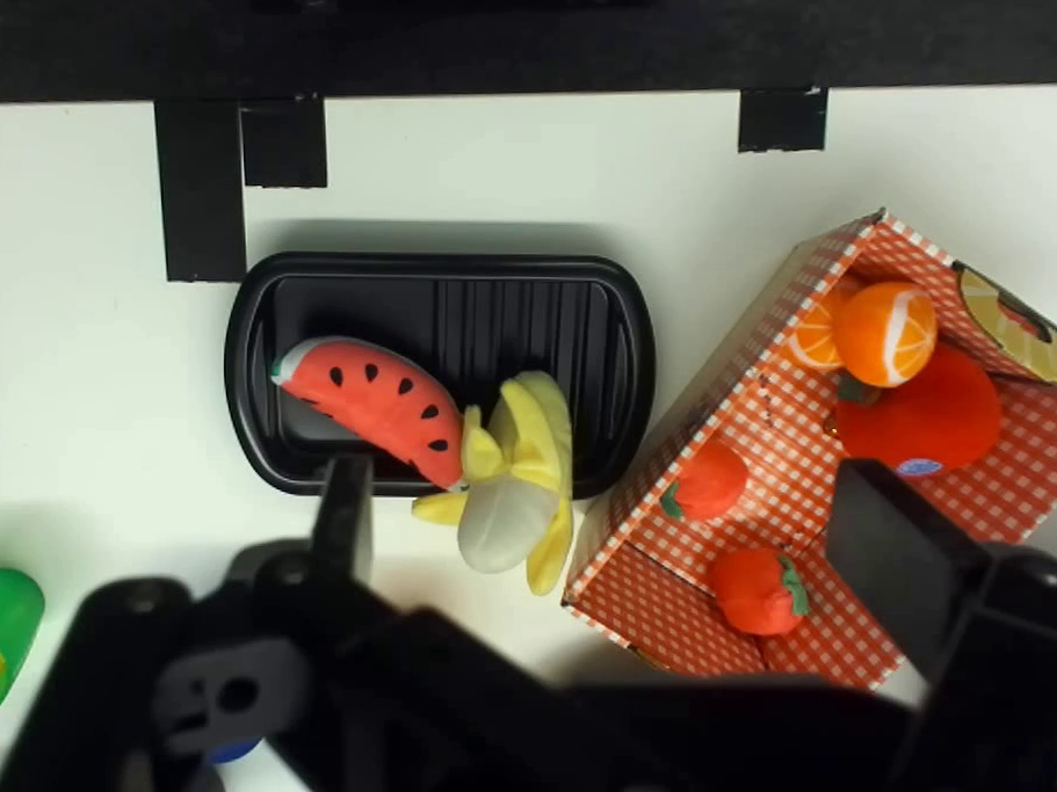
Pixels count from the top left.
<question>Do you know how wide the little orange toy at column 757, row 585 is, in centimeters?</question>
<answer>5.1 centimeters</answer>
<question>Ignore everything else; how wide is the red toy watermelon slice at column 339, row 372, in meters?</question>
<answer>0.053 meters</answer>
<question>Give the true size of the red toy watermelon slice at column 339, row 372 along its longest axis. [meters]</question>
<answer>0.112 meters</answer>
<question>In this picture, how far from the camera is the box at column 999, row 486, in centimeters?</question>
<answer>46.8 centimeters</answer>
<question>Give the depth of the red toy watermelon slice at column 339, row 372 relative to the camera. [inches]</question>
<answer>19.2 inches</answer>
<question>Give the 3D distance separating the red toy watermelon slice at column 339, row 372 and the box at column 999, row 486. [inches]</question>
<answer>14.6 inches</answer>
